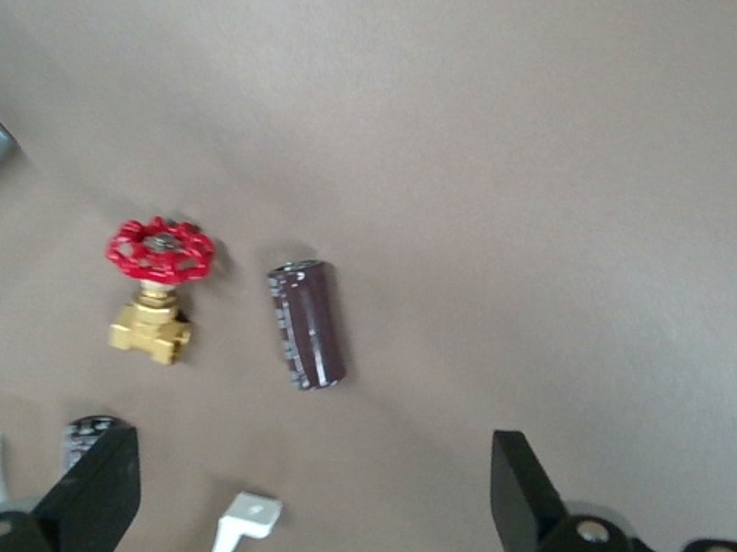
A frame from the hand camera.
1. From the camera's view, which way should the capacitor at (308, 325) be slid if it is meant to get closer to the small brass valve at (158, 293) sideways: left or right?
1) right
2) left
2)
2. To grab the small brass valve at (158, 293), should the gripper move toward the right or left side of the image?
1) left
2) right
1)
